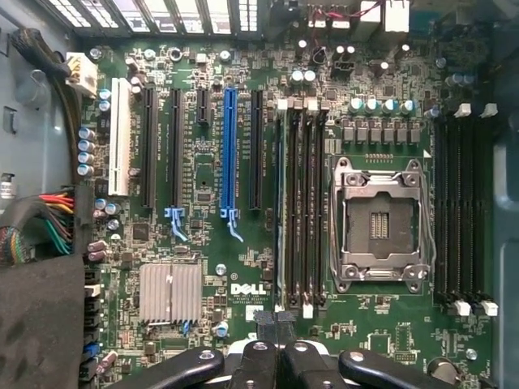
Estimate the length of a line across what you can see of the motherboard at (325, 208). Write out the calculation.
Real size ≈ 30.5 cm
Opposite edges: (96, 208), (491, 208)
Size in pixels = 491 - 96 = 395 px
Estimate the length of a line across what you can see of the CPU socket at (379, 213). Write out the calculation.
Real size ≈ 8.4 cm
Opposite edges: (379, 171), (379, 280)
Size in pixels = 280 - 171 = 109 px
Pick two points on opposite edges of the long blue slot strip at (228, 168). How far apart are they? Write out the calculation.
Real size ≈ 10.8 cm
Opposite edges: (225, 88), (231, 235)
Size in pixels = sqrt((231 - 225)^2 + (235 - 88)^2) = 147 px
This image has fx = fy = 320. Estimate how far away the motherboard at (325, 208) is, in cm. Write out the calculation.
Distance from the camera = focal length * real size / size in pixels = 320 * 30.5 / 395 = 24.7 cm
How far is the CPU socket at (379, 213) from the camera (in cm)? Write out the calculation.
Distance from the camera = focal length * real size / size in pixels = 320 * 8.4 / 109 = 24.7 cm
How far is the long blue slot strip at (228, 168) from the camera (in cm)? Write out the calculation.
Distance from the camera = focal length * real size / size in pixels = 320 * 10.8 / 147 = 23.5 cm
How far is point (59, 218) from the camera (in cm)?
21.4
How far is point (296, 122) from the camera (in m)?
0.244
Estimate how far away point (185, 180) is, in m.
0.246
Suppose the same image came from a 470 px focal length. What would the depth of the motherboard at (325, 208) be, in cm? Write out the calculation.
Distance from the camera = focal length * real size / size in pixels = 470 * 30.5 / 395 = 36.3 cm
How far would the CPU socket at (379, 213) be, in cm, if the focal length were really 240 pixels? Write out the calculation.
Distance from the camera = focal length * real size / size in pixels = 240 * 8.4 / 109 = 18.5 cm
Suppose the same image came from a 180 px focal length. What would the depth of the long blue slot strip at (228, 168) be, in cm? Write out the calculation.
Distance from the camera = focal length * real size / size in pixels = 180 * 10.8 / 147 = 13.2 cm
